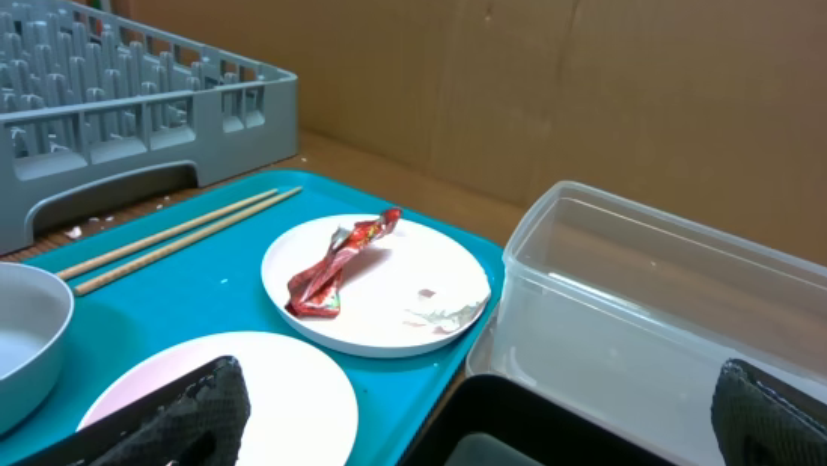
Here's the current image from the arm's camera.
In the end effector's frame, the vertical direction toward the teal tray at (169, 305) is down.
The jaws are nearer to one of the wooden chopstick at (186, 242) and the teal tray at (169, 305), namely the teal tray.
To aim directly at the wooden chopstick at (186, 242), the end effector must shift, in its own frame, down.
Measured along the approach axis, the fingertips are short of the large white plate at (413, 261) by 32.6cm.
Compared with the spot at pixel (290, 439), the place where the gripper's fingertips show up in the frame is higher.
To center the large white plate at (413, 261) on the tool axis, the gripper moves 6.3cm to the left and 17.0cm down.
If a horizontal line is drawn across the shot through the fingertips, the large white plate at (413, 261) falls above it.
